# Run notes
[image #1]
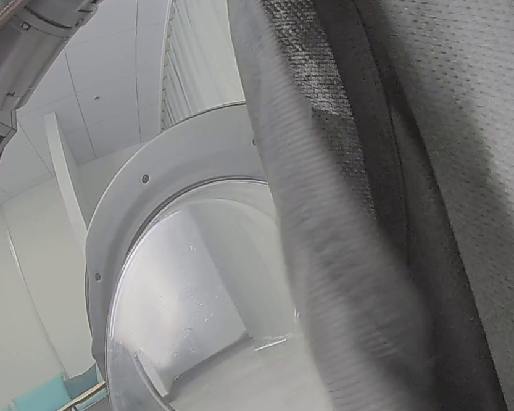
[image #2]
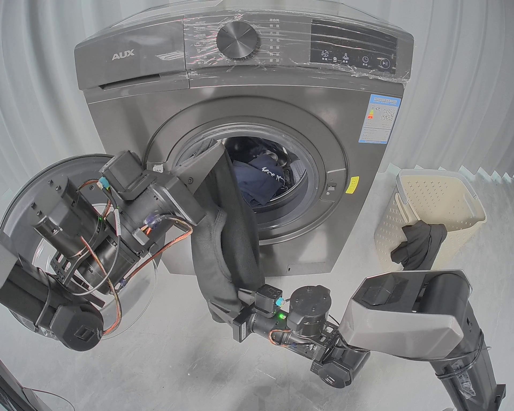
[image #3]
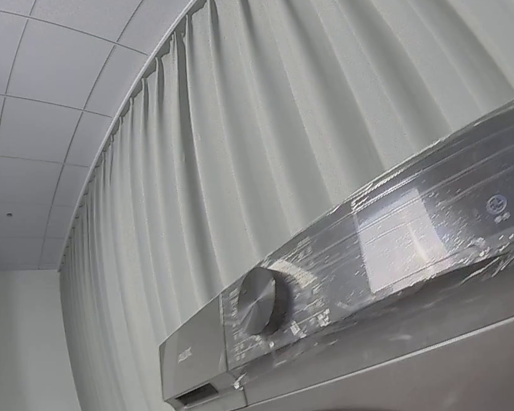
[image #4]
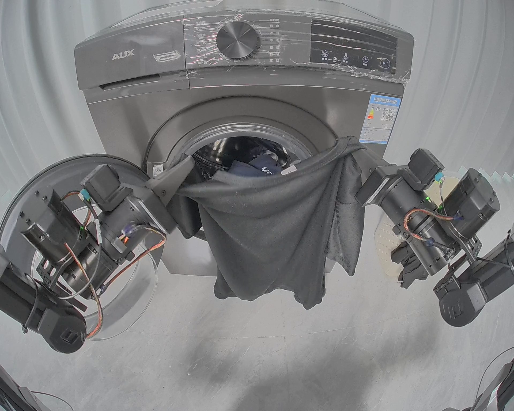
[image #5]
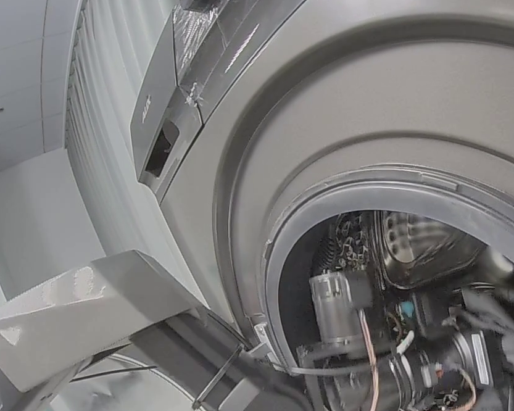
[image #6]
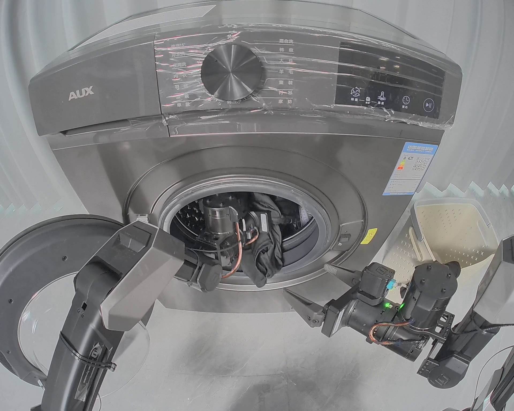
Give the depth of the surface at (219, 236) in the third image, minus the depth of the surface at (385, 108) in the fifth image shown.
1.13 m
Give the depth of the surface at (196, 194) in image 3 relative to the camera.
1.53 m
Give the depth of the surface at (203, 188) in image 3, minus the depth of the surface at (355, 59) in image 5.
1.28 m
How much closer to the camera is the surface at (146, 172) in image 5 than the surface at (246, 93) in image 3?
0.96 m
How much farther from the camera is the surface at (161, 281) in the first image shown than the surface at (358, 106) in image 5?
0.18 m
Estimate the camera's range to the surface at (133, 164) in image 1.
0.38 m
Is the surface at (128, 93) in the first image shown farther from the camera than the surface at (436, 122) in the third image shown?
Yes
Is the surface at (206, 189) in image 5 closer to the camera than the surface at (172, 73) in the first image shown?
Yes
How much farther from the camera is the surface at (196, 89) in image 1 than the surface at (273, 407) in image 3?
2.37 m
